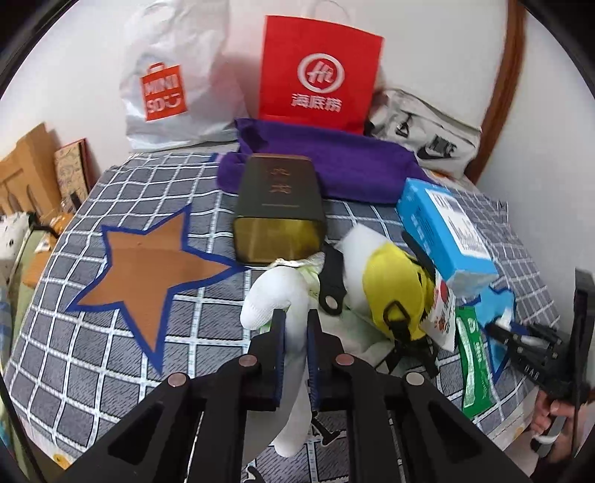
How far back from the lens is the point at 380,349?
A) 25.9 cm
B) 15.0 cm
B)
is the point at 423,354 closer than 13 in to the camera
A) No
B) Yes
B)
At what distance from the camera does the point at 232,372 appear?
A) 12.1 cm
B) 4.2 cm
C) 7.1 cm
C)
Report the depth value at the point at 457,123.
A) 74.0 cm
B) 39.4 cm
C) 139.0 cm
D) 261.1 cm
B)
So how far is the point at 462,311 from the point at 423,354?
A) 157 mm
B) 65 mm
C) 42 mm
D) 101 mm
D)
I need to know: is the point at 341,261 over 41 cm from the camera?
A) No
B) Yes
A)
